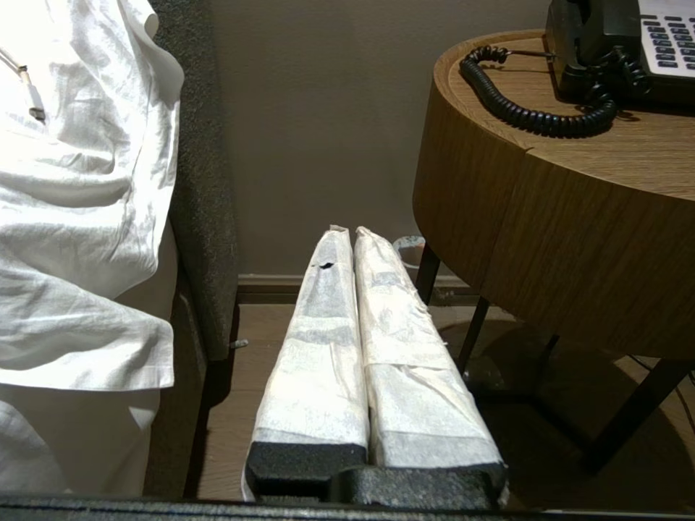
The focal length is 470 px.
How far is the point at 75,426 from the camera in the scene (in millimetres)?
305

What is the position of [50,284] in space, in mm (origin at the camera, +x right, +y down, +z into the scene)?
(-176, 14, 262)

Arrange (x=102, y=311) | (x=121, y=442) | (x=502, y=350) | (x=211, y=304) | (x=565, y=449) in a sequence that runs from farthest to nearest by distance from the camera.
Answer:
1. (x=502, y=350)
2. (x=565, y=449)
3. (x=211, y=304)
4. (x=121, y=442)
5. (x=102, y=311)

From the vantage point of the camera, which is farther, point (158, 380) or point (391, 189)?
point (391, 189)

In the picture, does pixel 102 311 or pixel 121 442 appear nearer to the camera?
pixel 102 311

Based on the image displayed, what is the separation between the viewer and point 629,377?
94.3 cm

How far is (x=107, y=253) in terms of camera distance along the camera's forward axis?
32.2cm

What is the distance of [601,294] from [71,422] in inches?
16.21

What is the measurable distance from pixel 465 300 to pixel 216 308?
1.929ft

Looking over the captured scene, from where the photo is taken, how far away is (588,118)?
1.320 feet

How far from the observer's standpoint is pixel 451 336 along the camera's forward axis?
1006 mm

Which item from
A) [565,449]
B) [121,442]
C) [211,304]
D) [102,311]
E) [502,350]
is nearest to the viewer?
[102,311]

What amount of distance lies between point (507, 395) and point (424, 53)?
59.9cm

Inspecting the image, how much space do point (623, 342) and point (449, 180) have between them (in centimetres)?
20.6

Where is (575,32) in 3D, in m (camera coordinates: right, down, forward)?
(0.227, -0.229, 0.491)

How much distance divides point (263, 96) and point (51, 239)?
20.57 inches

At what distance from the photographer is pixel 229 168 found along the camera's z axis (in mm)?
796

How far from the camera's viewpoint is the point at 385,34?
2.269ft

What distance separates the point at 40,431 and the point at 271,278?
0.759 m

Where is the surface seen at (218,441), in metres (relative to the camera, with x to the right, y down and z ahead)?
(-0.219, 0.308, 0.774)

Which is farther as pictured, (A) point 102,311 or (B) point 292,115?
(B) point 292,115

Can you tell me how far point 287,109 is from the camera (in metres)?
0.756

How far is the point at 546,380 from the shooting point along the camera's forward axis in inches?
36.56
